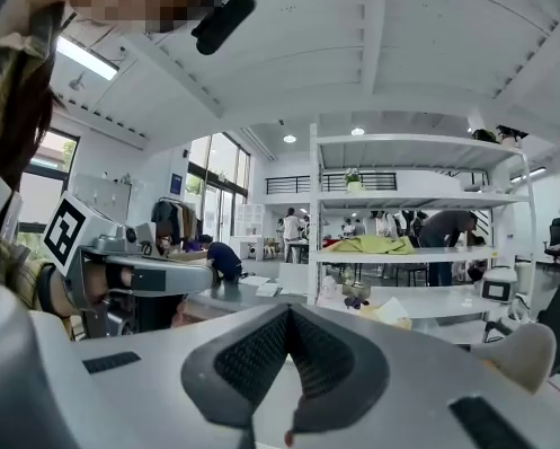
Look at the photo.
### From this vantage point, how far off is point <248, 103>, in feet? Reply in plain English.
The depth is 7 ft.

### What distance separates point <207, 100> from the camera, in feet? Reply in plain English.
Roughly 6 ft from the viewpoint.

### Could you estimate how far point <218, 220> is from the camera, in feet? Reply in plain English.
It's roughly 18 ft from the lens.

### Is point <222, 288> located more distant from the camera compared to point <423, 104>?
yes

